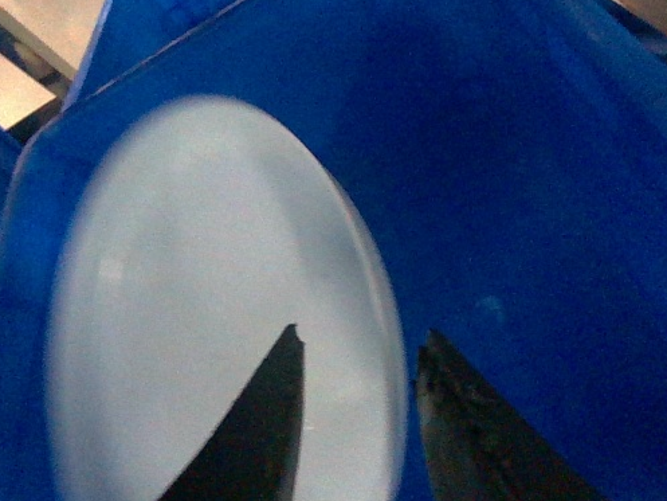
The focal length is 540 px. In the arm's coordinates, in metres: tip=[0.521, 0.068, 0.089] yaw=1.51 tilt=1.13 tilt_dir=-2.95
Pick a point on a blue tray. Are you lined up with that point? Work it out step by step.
Blue tray: pixel (534, 173)
Going straight down, the gripper lands at: (540, 472)
Gap right in the picture ≈ 0.031 m
Gap up in the picture ≈ 0.180 m
Picture right, in the arm's axes = (cos(yaw), sin(yaw)) = (cos(1.51), sin(1.51)) = (0.061, 0.998)
Picture up, in the arm's axes = (-sin(yaw), cos(yaw)) = (-0.998, 0.061)
Move = gap right × picture right + gap up × picture up = 0.031 × (0.061, 0.998) + 0.180 × (-0.998, 0.061) = (-0.178, 0.042) m
New position = tip + move = (0.521, 0.068) + (-0.178, 0.042) = (0.343, 0.110) m
Distance to move = √((-0.178)² + 0.042²) = 0.183 m
Lined up (within 0.02 m)? 0.183 ≥ 0.02, so no
